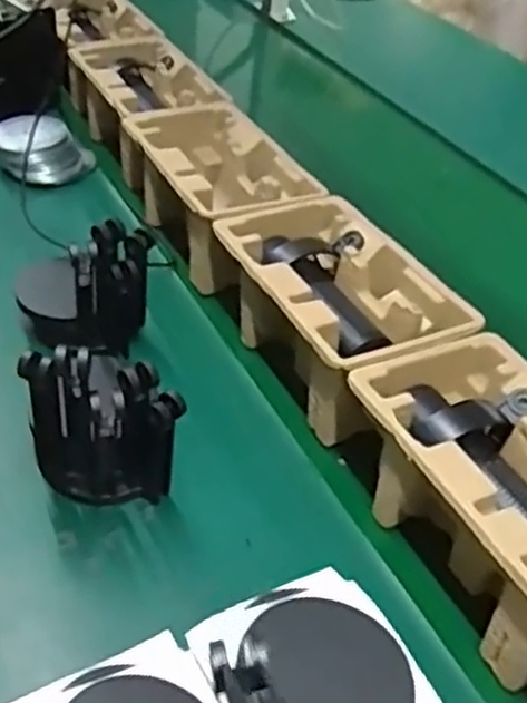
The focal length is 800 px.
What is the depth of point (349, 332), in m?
0.692
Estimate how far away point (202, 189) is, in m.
0.869
